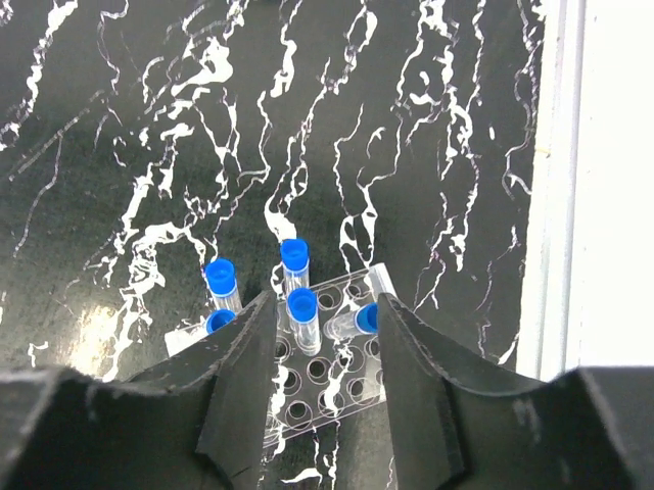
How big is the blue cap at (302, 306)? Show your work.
Actual size: about 1.5 cm
Opposite edges: (302, 288), (302, 322)
Apparent size = 322 - 288 = 34 px
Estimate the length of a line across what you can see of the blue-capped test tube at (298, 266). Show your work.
Actual size: about 1.2 cm
Opposite edges: (283, 268), (307, 265)
Apparent size = sqrt((307 - 283)^2 + (268 - 265)^2) = 24 px
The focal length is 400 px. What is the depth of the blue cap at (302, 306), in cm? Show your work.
Depth = focal length * actual size / apparent size = 400 * 1.5 / 34 = 17.6 cm
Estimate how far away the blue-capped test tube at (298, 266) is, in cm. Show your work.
Depth = focal length * actual size / apparent size = 400 * 1.2 / 24 = 20.0 cm
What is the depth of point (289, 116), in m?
0.301
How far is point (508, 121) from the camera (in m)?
0.318
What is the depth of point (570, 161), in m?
0.315
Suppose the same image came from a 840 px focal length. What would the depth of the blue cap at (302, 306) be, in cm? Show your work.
Depth = focal length * actual size / apparent size = 840 * 1.5 / 34 = 37.1 cm
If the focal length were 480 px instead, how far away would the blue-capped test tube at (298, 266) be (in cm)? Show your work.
Depth = focal length * actual size / apparent size = 480 * 1.2 / 24 = 24.0 cm
